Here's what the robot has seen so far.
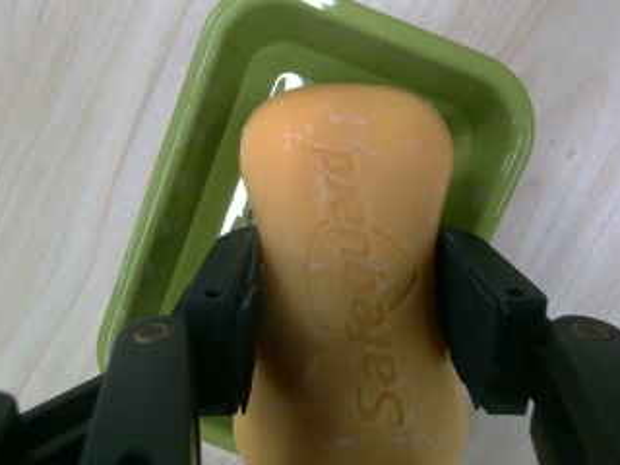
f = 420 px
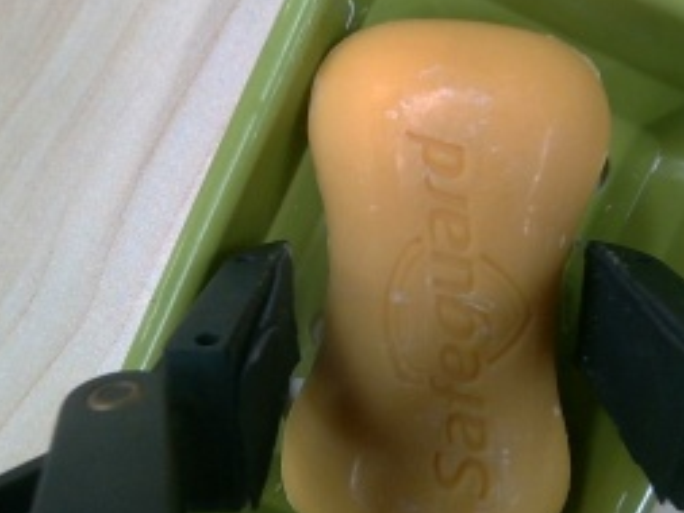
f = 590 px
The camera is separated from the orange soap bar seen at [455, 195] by 7.5 cm.
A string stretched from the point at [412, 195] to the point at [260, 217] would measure 4.1 cm.
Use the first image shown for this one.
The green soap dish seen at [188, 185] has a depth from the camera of 12.3 cm.
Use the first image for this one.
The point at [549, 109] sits 14.3 cm from the camera.
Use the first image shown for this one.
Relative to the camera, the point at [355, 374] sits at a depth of 7.9 cm.
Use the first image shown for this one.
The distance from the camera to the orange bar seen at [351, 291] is 7.9 cm.
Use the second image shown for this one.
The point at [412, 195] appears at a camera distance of 7.6 cm.
